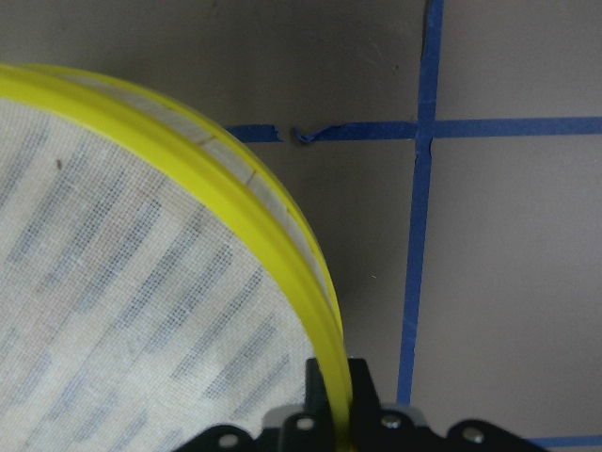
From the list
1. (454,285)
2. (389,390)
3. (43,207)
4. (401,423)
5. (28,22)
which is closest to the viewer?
(401,423)

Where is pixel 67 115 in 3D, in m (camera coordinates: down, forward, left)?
(-0.025, 0.102, 0.056)

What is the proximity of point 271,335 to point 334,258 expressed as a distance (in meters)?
0.13

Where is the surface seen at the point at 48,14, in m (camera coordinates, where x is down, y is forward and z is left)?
(-0.109, 0.225, 0.135)

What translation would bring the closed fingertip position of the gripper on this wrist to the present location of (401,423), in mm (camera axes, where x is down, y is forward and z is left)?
(-8, -48, -14)

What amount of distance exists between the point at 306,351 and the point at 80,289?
8.6cm

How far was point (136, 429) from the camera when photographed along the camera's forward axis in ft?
0.58

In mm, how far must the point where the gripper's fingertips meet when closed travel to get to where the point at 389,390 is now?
172

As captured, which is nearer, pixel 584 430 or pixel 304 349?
pixel 304 349

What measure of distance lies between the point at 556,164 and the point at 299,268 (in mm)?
212

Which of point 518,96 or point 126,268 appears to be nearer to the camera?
point 126,268

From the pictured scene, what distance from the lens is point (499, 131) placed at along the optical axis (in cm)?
25.0

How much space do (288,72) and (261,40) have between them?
2.2cm

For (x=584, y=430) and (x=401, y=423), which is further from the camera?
(x=584, y=430)

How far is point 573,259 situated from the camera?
0.28 metres

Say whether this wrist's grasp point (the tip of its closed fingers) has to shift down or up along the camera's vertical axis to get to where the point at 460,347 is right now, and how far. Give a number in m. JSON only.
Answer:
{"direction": "down", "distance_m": 0.027}

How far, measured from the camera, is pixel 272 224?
111mm

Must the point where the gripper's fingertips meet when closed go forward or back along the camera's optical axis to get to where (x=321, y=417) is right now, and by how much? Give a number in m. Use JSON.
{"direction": "back", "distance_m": 0.042}

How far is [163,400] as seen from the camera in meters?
0.17

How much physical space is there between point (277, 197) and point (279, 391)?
75mm

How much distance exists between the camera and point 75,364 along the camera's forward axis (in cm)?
17.0

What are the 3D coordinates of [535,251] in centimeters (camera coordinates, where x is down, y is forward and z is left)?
(1.8, 27.7, -14.6)

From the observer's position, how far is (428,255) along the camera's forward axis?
27.6 cm

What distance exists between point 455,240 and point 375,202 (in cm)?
5.7

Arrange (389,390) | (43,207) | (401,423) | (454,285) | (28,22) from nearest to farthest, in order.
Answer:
1. (401,423)
2. (43,207)
3. (28,22)
4. (454,285)
5. (389,390)

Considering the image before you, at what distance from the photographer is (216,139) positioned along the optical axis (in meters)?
0.13

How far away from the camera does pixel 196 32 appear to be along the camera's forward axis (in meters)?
0.23
